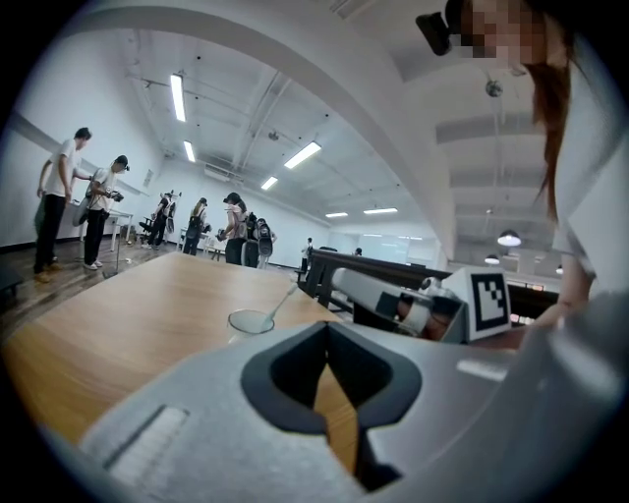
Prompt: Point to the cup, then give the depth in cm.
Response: 253,321, 21 centimeters

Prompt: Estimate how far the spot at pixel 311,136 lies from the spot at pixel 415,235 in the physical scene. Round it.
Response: 420 centimeters

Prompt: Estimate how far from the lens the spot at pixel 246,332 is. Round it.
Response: 17 centimeters

